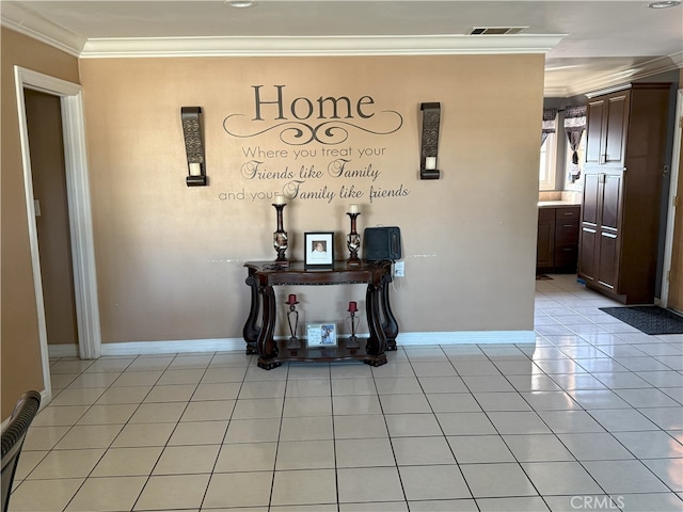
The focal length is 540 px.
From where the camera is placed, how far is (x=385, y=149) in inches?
159

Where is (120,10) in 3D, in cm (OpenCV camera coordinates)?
(-125, -138, 305)

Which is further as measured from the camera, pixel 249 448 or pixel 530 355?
pixel 530 355

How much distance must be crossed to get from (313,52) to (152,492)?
9.82 feet

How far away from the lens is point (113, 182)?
13.1ft

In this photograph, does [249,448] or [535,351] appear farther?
[535,351]

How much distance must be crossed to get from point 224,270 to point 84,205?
1.10 meters

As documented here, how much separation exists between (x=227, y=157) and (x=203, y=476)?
2300 millimetres

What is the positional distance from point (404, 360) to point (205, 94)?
2412mm

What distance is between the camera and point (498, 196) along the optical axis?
4148 mm

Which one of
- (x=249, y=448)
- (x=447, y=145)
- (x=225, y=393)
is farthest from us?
(x=447, y=145)

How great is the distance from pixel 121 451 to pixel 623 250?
4751mm

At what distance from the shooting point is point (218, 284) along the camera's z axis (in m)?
4.13

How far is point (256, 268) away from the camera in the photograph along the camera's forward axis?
12.6 feet

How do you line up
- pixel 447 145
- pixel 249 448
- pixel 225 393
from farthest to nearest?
1. pixel 447 145
2. pixel 225 393
3. pixel 249 448

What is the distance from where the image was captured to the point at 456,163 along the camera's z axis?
4.09m

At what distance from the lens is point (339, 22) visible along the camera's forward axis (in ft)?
11.1

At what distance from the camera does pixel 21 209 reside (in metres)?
3.09

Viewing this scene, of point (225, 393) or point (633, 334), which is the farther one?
point (633, 334)

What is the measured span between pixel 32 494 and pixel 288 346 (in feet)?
6.39

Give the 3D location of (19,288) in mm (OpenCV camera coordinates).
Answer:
(-1810, 183, 3053)

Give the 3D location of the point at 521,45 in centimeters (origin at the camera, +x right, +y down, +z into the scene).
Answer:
(130, -152, 392)

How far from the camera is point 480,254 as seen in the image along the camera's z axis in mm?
4207
